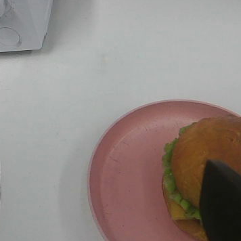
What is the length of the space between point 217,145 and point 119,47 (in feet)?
0.952

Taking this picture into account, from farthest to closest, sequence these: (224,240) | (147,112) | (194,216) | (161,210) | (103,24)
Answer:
(103,24), (147,112), (161,210), (194,216), (224,240)

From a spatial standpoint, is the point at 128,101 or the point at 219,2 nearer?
the point at 128,101

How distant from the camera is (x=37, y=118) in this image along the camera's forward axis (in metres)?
0.451

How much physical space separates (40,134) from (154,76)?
178mm

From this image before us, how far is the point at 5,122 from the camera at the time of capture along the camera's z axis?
0.451 m

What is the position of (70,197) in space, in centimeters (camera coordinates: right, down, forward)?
(-5.5, 8.4, 38.0)

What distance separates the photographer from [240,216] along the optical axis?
9.8 centimetres

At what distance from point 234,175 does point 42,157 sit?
0.331m

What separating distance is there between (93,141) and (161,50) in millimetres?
188

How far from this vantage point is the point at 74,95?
0.471 meters

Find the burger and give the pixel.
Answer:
(231, 163)

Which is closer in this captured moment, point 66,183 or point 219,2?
point 66,183

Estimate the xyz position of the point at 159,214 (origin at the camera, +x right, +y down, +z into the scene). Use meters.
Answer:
(0.039, 0.094, 0.352)

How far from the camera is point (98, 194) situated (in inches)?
14.26

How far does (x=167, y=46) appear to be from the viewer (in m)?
0.517

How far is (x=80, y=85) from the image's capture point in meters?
0.482

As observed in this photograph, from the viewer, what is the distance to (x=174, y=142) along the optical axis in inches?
13.21
